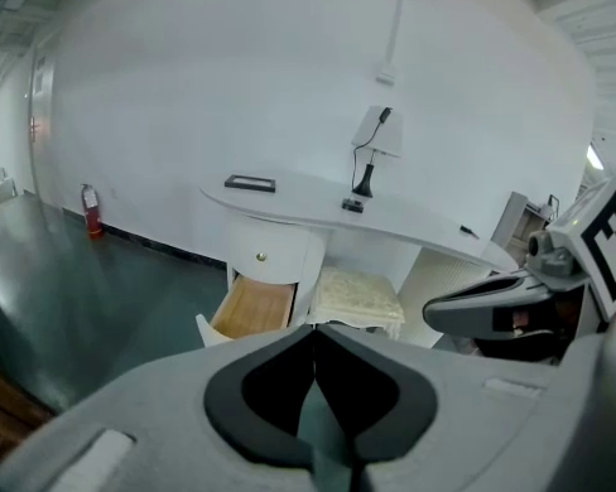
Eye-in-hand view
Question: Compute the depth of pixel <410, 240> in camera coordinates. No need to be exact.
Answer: 48 centimeters

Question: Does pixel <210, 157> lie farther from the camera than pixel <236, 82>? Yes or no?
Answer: yes

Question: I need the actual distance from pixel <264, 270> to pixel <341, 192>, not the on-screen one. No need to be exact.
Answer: 44 centimeters

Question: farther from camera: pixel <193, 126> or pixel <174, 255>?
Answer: pixel <174, 255>

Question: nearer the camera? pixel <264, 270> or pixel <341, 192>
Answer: pixel <264, 270>

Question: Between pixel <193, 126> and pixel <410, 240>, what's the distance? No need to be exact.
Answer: 118 centimeters

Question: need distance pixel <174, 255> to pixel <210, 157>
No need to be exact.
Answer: 79 centimeters

